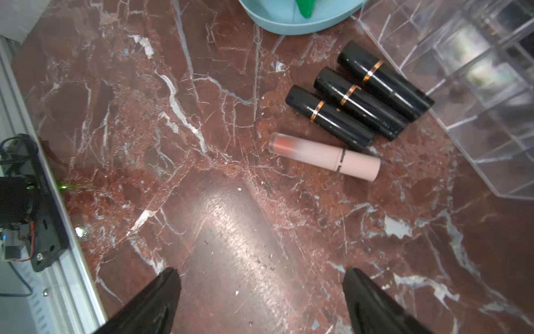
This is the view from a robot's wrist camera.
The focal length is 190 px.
Please tell me how long the pink tube is. Tell me briefly. -> around 9.1cm
Edge to edge, how wide is the pink tube? Tell me briefly. -> Best guess: 1.8cm.
Which sits closer to the camera, the blue dish or the pink tube, in this frame? Tell me briefly. -> Going with the pink tube.
need distance the pink tube near [332, 158] to the blue dish near [277, 15]
Tell me briefly. -> 14.9cm or so.
